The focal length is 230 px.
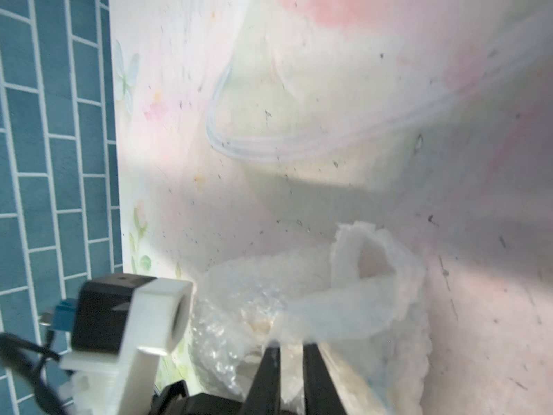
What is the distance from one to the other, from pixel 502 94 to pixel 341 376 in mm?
132

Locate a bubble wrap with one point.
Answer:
[345, 312]

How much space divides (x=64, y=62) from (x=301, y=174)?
0.481 metres

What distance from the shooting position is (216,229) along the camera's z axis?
0.246 metres

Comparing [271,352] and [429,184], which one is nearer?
[271,352]

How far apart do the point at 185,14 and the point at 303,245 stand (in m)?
0.257

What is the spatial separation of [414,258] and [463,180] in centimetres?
4.3

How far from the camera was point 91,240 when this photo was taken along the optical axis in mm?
485

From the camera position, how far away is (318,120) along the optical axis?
15.7 cm

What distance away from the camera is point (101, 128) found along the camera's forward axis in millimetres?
457

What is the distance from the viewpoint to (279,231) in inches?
7.41

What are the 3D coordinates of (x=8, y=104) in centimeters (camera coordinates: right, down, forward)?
(-40.7, -14.5, 36.7)

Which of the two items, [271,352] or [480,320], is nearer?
[271,352]

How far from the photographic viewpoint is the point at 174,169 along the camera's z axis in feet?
0.973

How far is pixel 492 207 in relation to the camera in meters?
0.102

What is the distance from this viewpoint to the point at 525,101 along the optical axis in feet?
0.305

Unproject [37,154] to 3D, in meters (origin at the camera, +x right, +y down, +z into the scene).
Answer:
(-0.401, -0.082, 0.402)

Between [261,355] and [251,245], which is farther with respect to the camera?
[251,245]
